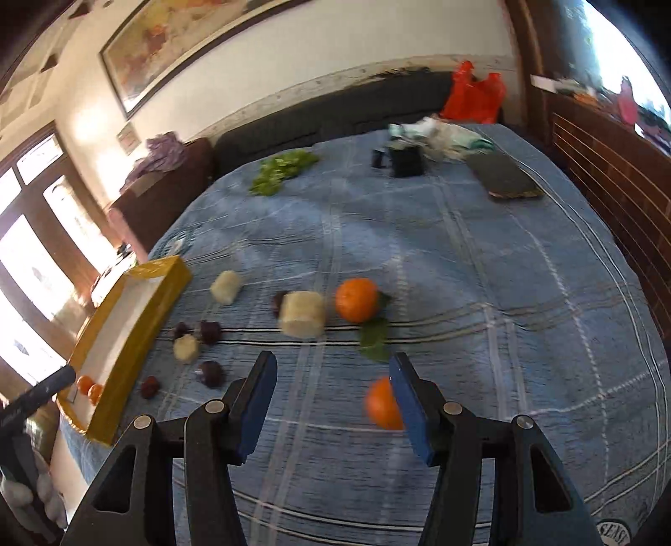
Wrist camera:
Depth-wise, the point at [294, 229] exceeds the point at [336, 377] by 16.8 cm.
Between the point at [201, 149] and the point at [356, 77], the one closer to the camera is the point at [356, 77].
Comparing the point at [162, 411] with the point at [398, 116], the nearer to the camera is the point at [162, 411].
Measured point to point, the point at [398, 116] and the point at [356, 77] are 42.7 cm apart.
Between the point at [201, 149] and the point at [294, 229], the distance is 177.8 cm.
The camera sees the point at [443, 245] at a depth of 24.8 cm.
